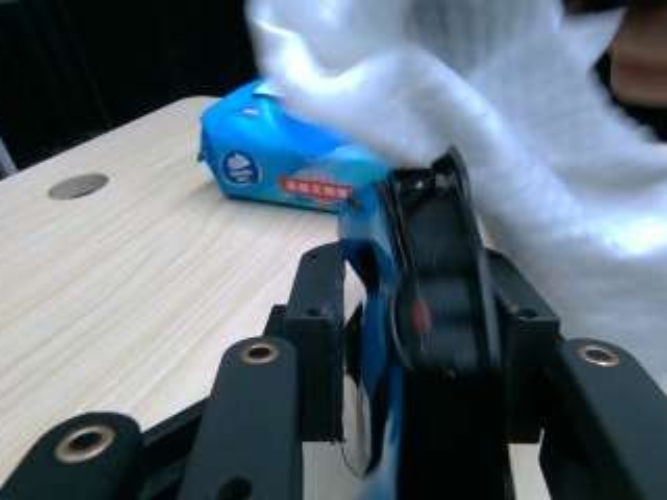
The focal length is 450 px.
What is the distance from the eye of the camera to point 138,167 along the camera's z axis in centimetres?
43.8

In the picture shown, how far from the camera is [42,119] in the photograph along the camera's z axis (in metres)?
2.01

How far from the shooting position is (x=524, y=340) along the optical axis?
0.07 metres

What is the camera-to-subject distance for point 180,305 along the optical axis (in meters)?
0.27

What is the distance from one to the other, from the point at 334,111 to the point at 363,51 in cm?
2.0

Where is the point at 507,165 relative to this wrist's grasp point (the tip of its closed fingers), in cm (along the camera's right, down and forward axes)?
(1.9, -2.5, -2.4)

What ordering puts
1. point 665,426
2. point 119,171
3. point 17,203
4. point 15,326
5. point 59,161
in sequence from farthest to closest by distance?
point 59,161 → point 119,171 → point 17,203 → point 15,326 → point 665,426

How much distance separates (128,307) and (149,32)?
1.34 m

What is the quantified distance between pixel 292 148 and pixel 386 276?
253 mm

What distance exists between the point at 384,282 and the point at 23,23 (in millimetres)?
2306

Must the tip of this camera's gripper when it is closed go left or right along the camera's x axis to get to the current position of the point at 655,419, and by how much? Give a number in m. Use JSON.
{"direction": "right", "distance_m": 0.023}

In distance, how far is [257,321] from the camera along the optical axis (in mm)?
255

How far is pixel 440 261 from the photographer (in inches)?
3.01

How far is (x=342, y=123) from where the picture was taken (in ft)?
0.33

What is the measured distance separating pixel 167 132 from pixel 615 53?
0.46 meters

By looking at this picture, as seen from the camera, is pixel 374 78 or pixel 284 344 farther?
pixel 374 78

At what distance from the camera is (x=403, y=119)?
96 mm

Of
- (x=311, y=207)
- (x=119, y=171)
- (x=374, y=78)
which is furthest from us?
(x=119, y=171)

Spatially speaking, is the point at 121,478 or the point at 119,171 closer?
the point at 121,478

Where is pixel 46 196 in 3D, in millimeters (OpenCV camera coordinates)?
(-246, -46, 403)

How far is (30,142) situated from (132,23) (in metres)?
0.96

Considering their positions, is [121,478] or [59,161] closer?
[121,478]

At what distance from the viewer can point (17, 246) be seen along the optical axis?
0.34 meters

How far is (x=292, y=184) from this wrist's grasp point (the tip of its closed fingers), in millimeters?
230

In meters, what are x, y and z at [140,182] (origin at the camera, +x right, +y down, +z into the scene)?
(-0.171, -0.060, 0.412)

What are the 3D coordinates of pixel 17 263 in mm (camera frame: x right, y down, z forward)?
(-216, 9, 321)

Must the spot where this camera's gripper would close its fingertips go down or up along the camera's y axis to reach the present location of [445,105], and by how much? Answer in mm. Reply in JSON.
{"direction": "up", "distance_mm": 38}
